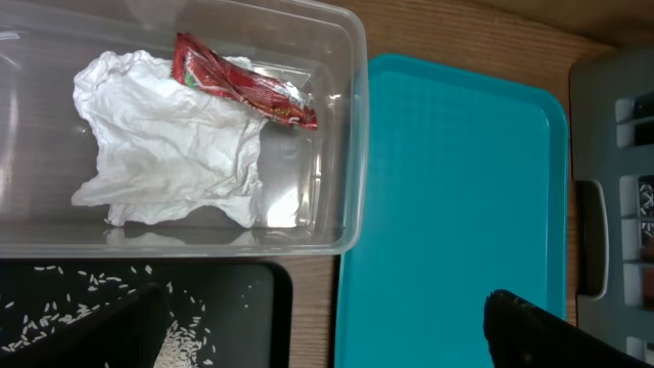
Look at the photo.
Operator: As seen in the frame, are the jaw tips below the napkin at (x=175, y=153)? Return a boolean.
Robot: True.
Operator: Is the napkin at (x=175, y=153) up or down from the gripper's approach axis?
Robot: Down.
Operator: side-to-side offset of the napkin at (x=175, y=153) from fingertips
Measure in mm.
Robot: 127mm left.
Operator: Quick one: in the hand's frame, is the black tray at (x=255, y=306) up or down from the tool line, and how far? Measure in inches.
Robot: 6.7in down.
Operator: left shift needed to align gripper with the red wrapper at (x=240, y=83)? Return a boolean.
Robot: True
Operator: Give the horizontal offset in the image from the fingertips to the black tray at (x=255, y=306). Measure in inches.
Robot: 2.7in left.
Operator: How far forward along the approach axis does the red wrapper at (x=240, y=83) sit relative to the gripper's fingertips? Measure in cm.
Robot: 23.2cm.
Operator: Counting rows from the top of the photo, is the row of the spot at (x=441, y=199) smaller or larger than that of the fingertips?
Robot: Smaller.
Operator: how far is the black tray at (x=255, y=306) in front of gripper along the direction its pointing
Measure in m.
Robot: 0.161m.
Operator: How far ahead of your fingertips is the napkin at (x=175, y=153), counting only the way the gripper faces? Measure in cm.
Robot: 18.7cm.
